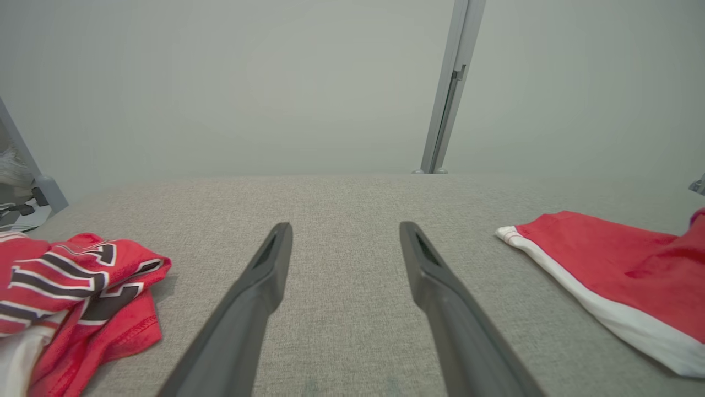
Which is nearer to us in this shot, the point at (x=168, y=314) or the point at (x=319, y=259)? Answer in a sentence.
It's the point at (x=168, y=314).

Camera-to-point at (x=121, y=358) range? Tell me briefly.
About 16.8 cm.

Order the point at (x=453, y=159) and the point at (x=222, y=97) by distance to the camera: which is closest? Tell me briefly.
The point at (x=222, y=97), it seems.

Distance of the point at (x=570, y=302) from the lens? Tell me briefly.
About 22.0 cm.

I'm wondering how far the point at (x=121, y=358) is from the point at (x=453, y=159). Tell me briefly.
Close to 78.2 cm.

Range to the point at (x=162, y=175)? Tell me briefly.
68.0 cm from the camera.

